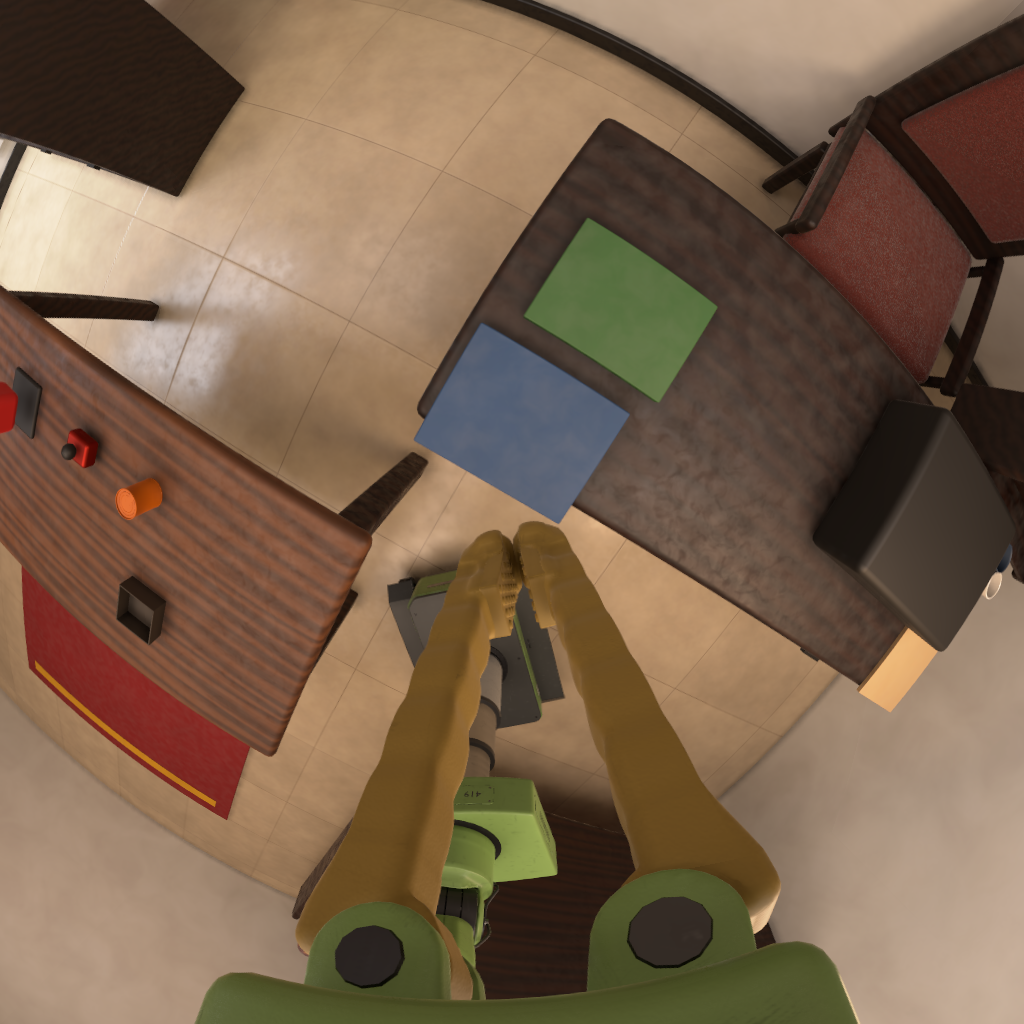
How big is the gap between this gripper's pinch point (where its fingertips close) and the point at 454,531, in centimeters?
147.2

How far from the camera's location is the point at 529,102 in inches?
46.72

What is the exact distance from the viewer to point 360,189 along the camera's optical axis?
50.44 inches

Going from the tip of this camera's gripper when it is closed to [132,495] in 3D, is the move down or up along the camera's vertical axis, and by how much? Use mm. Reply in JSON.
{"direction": "up", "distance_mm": 48}

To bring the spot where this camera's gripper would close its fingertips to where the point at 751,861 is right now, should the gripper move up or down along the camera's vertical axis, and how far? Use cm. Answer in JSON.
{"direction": "down", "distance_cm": 2.4}

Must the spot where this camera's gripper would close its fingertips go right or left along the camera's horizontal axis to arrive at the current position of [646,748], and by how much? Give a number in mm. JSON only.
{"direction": "right", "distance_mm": 19}

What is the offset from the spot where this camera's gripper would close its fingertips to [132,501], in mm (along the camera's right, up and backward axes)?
(-707, 37, -510)

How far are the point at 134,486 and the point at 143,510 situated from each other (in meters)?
0.050

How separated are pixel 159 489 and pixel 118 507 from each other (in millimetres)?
95

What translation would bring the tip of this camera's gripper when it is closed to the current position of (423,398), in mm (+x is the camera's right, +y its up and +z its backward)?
(-149, 207, -592)

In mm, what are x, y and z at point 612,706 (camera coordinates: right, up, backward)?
(18, -34, -78)

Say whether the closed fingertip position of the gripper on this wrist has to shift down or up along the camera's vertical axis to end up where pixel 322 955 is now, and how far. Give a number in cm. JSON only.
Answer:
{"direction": "down", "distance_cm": 3.7}

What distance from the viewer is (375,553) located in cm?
165.6

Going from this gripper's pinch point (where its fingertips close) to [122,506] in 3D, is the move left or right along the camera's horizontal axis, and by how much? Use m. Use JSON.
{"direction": "left", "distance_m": 0.742}

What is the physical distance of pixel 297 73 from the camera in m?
1.108

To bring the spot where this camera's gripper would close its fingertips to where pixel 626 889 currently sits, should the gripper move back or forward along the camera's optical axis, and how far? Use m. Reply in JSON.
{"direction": "back", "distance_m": 0.131}

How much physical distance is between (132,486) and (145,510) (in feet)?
0.179

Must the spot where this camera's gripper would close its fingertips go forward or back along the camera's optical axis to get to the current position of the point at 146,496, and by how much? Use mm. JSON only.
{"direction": "forward", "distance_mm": 542}

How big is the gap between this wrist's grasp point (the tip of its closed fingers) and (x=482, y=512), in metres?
1.441

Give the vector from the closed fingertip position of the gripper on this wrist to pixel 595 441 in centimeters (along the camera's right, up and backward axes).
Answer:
(13.3, 13.2, -57.8)
